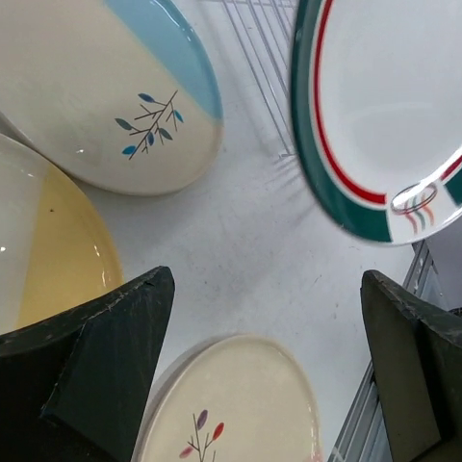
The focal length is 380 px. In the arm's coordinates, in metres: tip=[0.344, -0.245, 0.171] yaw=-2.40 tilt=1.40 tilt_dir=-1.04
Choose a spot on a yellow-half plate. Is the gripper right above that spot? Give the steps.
Yellow-half plate: at (47, 254)
Where the gripper would land: (85, 320)
Offset right in the picture ≈ -0.031 m
Offset up in the picture ≈ 0.035 m
Picture right, in the arm's axes = (cos(yaw), sin(yaw)) = (cos(-2.40), sin(-2.40)) = (-0.737, -0.675)
Picture up, in the arm's axes = (-sin(yaw), cos(yaw)) = (0.675, -0.737)
Move = offset right × picture right + offset up × picture up = -0.031 × (-0.737, -0.675) + 0.035 × (0.675, -0.737) = (0.046, -0.005) m
Goal = tip + move = (0.344, -0.245) + (0.046, -0.005) = (0.390, -0.250) m
Length of the move = √(0.046² + (-0.005)²) = 0.046 m
Lined up (within 0.02 m)? 0.046 ≥ 0.02, so no
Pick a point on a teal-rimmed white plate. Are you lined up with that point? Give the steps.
Teal-rimmed white plate: at (408, 119)
Where the gripper would land: (85, 320)
Offset right in the picture ≈ 0.065 m
Offset up in the picture ≈ 0.098 m
Picture right, in the arm's axes = (cos(yaw), sin(yaw)) = (cos(-2.40), sin(-2.40)) = (-0.737, -0.675)
Picture up, in the arm's axes = (-sin(yaw), cos(yaw)) = (0.675, -0.737)
Move = offset right × picture right + offset up × picture up = 0.065 × (-0.737, -0.675) + 0.098 × (0.675, -0.737) = (0.018, -0.116) m
Goal = tip + move = (0.344, -0.245) + (0.018, -0.116) = (0.362, -0.361) m
Length of the move = √(0.018² + (-0.116)²) = 0.117 m
Lined up (within 0.02 m)? 0.117 ≥ 0.02, so no
